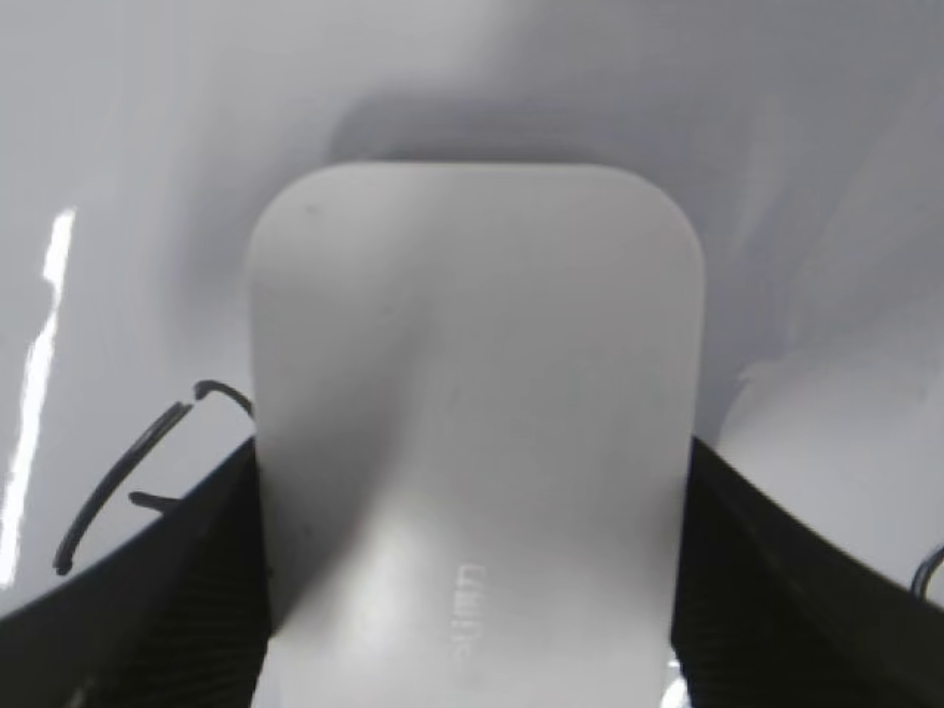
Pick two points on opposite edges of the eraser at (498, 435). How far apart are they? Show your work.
Real span ≈ 5.9 cm
Opposite edges: (257, 435), (689, 435)
Apparent span = 689 − 257 = 432 px
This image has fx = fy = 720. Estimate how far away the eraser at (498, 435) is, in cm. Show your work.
Distance from the camera = focal length × real span / apparent span = 720 × 5.9 / 432 = 9.8 cm
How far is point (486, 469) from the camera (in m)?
0.099
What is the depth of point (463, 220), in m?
0.094
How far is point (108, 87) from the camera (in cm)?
13.1
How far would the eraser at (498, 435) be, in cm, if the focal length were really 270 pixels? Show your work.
Distance from the camera = focal length × real span / apparent span = 270 × 5.9 / 432 = 3.7 cm
